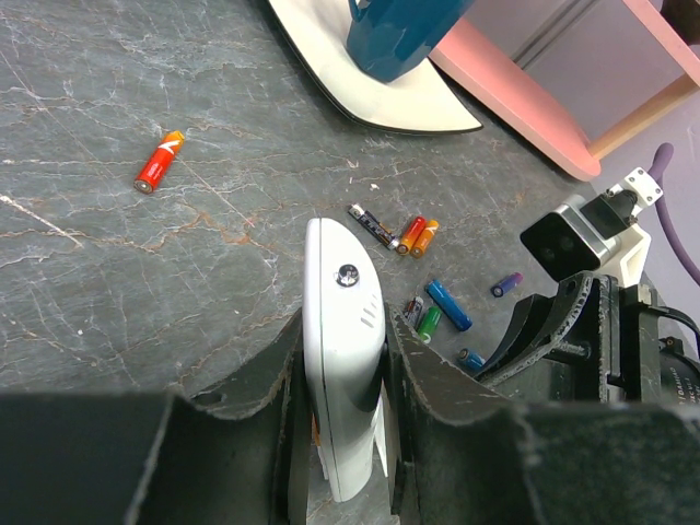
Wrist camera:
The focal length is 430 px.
Is the spot at (489, 343) less than 20 cm out from the lens?
Answer: No
As seen in the photo, which lies farther from the camera: the spot at (573, 284) or the spot at (477, 233)?
Answer: The spot at (477, 233)
How far away from the viewer does the spot at (642, 312) sit?
Answer: 19 cm
